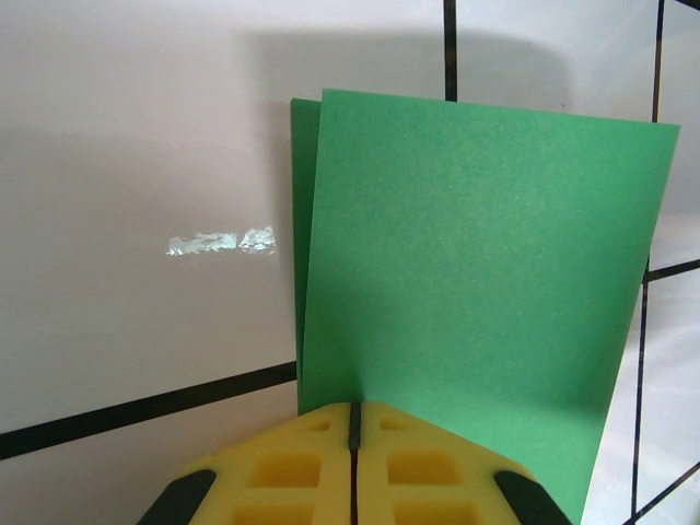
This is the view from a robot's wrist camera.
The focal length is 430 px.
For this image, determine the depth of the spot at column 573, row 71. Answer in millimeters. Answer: 126 mm.
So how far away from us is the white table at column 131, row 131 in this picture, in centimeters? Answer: 6.8 cm.
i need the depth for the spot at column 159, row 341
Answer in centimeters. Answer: 7.3 cm.
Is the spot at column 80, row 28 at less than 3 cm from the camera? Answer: No.
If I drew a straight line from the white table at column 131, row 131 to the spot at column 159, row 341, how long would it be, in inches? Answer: 1.4 in.
